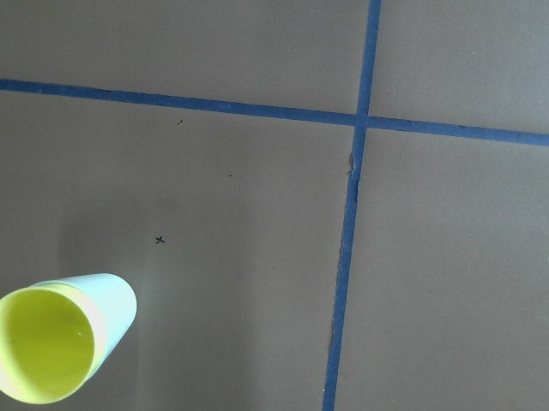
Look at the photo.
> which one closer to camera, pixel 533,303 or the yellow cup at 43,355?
That's the yellow cup at 43,355.
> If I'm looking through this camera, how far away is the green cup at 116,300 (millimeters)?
I'd say 307 mm.
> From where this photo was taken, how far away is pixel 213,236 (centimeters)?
That's 35.1 cm.
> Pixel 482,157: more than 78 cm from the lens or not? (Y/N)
N
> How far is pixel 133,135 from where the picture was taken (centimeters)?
About 35.2 cm from the camera.
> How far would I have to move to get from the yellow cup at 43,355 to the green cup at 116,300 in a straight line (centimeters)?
Around 6.3 cm.
